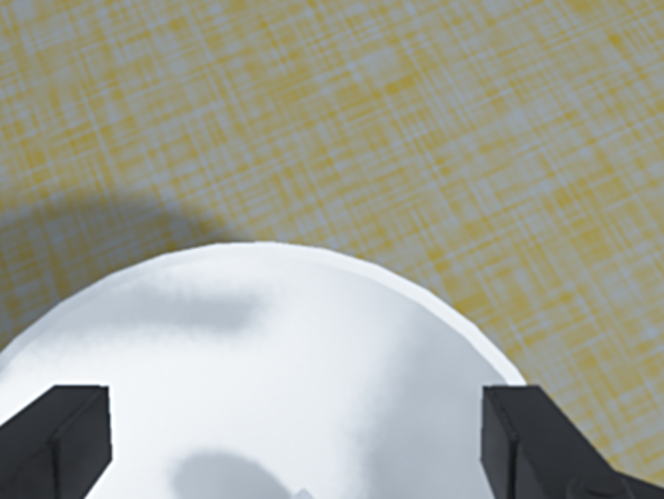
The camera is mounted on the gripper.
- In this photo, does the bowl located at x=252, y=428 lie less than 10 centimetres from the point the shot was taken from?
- no
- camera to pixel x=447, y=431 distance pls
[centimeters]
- 17.0 centimetres from the camera.
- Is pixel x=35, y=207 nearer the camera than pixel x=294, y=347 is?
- no
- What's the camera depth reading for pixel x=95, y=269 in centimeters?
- It's about 20.3 centimetres away.
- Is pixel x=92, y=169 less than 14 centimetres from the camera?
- no
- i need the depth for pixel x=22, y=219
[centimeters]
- It's roughly 20.9 centimetres from the lens.
